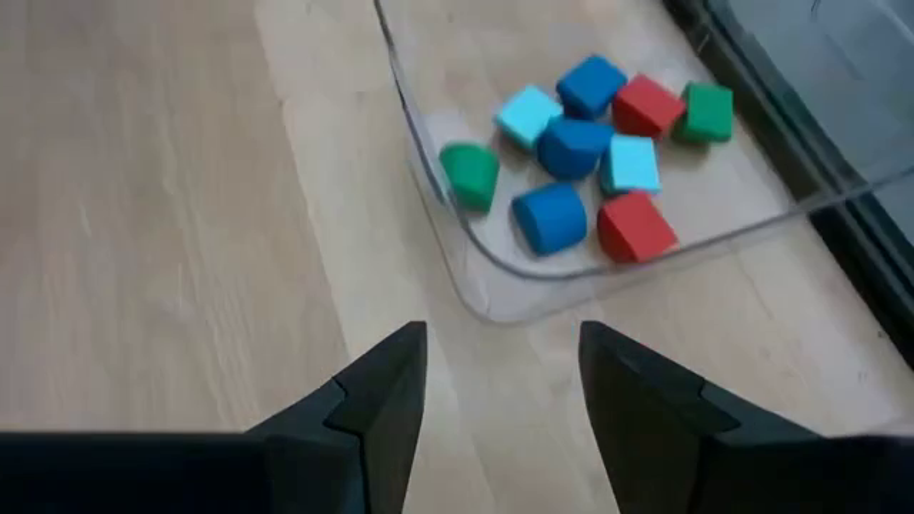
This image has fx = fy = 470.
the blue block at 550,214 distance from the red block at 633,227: 46 millimeters
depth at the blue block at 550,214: 257 millimeters
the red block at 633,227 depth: 256 millimeters
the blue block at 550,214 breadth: 37 millimeters
